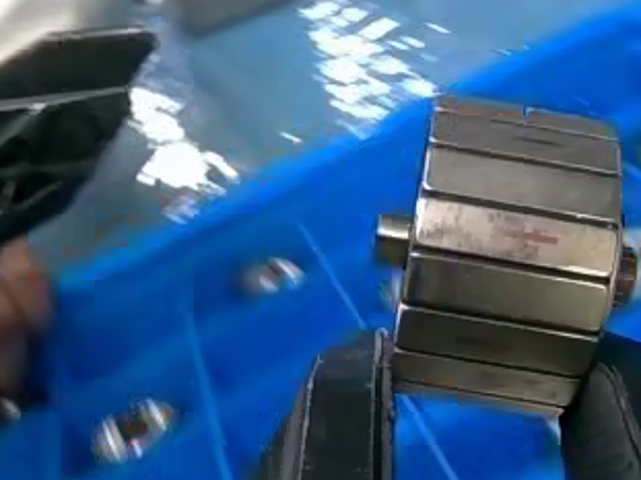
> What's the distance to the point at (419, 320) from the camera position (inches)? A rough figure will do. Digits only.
4
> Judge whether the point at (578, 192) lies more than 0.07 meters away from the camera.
Yep.
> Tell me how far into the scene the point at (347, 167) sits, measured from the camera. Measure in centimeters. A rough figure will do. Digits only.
34
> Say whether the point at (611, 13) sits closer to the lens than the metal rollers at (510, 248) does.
Nope.
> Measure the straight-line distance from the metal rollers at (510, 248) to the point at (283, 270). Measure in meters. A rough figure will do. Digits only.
0.25
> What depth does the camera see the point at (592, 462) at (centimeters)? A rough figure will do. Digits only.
8
